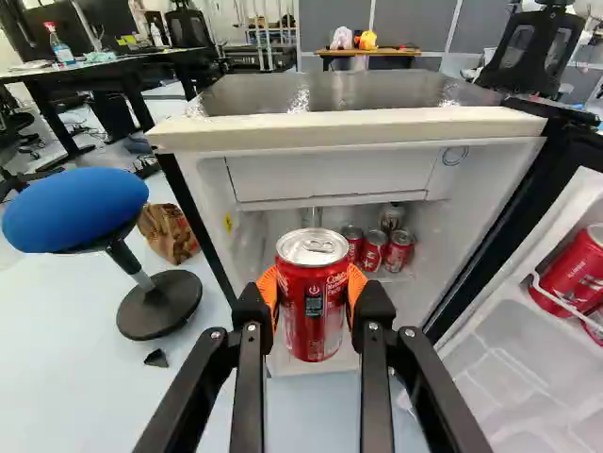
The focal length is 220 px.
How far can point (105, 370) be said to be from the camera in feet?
2.517

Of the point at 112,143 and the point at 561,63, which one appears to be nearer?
the point at 561,63

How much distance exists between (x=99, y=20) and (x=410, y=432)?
8.885 feet

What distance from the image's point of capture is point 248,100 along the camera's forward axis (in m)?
0.303

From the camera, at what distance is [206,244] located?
0.330 meters

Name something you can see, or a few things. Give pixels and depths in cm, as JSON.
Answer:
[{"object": "red can", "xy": [313, 307], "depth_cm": 15.3}, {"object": "open fridge", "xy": [349, 131], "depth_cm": 23.4}, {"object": "brown paper bag", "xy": [169, 232], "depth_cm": 103.5}]

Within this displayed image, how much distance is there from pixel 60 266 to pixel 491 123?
175.1cm

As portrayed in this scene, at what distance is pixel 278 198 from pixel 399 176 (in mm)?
205

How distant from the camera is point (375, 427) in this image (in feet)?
0.269

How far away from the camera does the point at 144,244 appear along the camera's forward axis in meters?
1.234

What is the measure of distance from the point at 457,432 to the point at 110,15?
2445 mm

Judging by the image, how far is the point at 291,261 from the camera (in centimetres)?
14.6

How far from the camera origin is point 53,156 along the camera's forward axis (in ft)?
7.408

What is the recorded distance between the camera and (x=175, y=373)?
2.499 ft

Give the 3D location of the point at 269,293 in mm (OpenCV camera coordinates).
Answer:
(-28, 40, 154)

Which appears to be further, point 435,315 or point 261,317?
point 435,315

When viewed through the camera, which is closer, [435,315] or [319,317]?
[319,317]

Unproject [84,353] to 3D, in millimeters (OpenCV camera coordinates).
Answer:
(-839, 437, 810)
